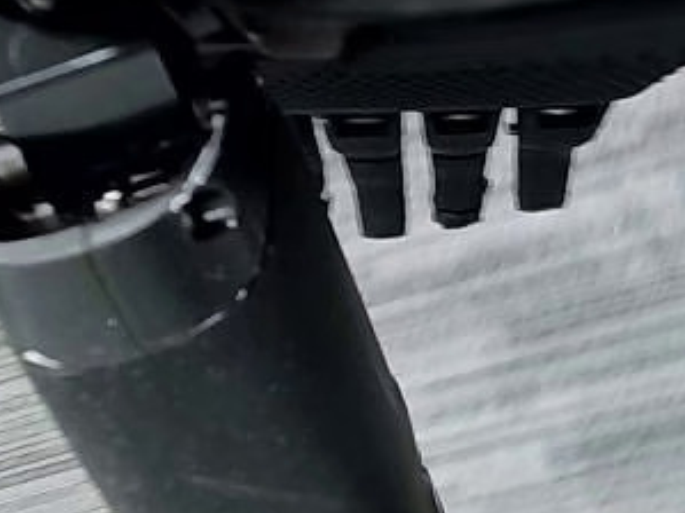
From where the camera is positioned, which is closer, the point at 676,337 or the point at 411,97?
the point at 411,97

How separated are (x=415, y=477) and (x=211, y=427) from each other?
3.5 cm

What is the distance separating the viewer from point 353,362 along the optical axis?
0.271 feet

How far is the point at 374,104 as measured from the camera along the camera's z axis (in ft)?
0.261

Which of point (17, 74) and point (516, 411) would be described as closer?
point (17, 74)

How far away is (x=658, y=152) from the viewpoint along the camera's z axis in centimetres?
56.7

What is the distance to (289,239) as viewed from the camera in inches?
2.84

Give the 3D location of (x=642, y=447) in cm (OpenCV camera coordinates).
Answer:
(24.2, 15.4, 53.4)

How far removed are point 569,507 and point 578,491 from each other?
0.015m

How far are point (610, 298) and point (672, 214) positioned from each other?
0.285ft

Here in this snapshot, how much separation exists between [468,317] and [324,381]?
521mm

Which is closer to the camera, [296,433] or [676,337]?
[296,433]

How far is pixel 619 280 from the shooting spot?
558 millimetres

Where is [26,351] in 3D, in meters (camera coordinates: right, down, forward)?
(-0.031, 0.009, 0.070)

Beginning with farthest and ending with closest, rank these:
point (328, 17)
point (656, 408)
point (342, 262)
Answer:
point (656, 408) > point (342, 262) > point (328, 17)

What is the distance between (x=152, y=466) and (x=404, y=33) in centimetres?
5.2

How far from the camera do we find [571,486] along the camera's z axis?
543 mm

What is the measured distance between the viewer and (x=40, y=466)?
26.44 inches

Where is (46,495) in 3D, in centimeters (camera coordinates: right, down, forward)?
(-27.8, 22.7, 66.6)

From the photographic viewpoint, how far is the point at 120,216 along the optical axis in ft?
0.209

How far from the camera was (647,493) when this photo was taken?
528mm

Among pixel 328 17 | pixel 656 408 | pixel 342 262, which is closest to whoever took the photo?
pixel 328 17

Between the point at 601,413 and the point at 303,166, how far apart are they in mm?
535
